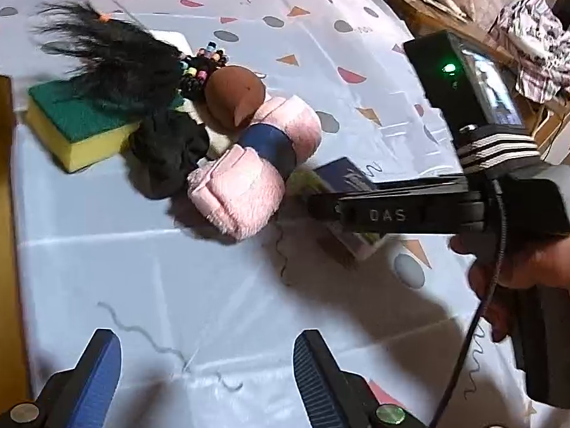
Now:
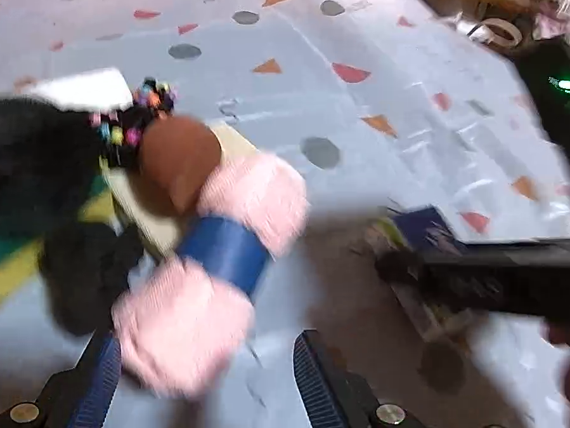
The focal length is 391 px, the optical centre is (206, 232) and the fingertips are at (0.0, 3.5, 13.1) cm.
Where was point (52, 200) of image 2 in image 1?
[148, 98]
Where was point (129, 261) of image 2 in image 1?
[200, 151]
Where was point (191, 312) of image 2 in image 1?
[249, 176]
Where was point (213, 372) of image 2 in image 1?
[258, 221]
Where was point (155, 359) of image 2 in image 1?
[224, 198]
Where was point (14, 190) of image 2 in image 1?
[122, 82]
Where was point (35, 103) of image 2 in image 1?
[137, 29]
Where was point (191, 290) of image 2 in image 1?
[250, 163]
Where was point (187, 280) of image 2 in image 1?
[248, 158]
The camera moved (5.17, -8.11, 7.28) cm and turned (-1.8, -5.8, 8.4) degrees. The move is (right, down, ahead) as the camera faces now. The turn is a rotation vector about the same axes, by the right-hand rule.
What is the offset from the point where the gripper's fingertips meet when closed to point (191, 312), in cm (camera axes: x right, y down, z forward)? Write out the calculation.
Match in image 1: (249, 176)
Lens distortion: small
With the camera's turn undone = (249, 176) rotated by (1.8, 5.8, -8.4) degrees = (280, 154)
Shift in y = 154 - 312 = -158 px
Pixels from centre = 154 - 232 = -78 px
Depth = (focal length * move down - pixels from centre * move ahead) / shift = (391 * (-8.11) - (-78) * 7.28) / (-158) = (-3171.01 - (-567.84)) / (-158) = -2603.17 / (-158) = 16.5 cm
Right of the camera = (x - centre x) * depth / focal length = (191 - 206) * 16.5 / 391 = -0.6 cm
Down from the camera = (y - centre y) * depth / focal length = (312 - 232) * 16.5 / 391 = 3.4 cm
From the fingertips = (right, down, depth) - fingertips = (-0.6, 3.4, 16.5) - (0.0, 3.5, 13.1) = (-0.6, -0.1, 3.4) cm
Between the fingers? no
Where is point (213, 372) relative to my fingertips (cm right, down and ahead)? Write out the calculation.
Match in image 1: (258, 221)
Lens distortion: small
With the camera's turn undone = (258, 221) rotated by (1.8, 5.8, -8.4) degrees = (296, 198)
Shift in y = 198 - 372 = -174 px
Pixels from centre = 198 - 232 = -34 px
Depth = (focal length * move down - pixels from centre * move ahead) / shift = (391 * (-8.11) - (-34) * 7.28) / (-174) = (-3171.01 - (-247.52)) / (-174) = -2923.49 / (-174) = 16.8 cm
Right of the camera ~ 0.3 cm
Down from the camera ~ 6.3 cm
From the fingertips = (right, down, depth) - fingertips = (0.3, 6.3, 16.8) - (0.0, 3.5, 13.1) = (0.3, 2.8, 3.7) cm
Between the fingers? no
